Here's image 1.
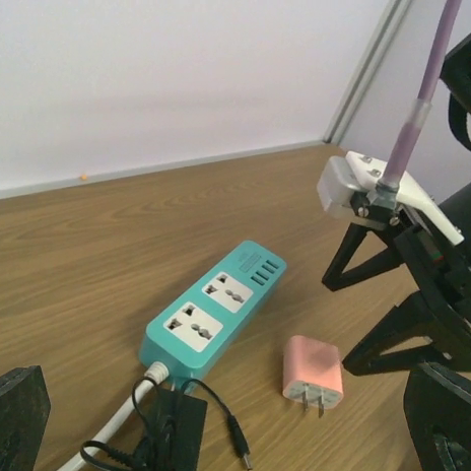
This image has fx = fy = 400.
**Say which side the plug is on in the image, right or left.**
right

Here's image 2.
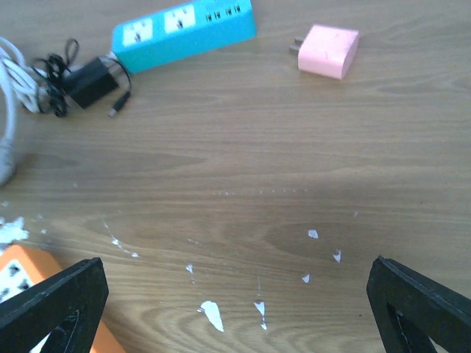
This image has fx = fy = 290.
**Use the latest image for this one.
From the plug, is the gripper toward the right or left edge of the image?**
left

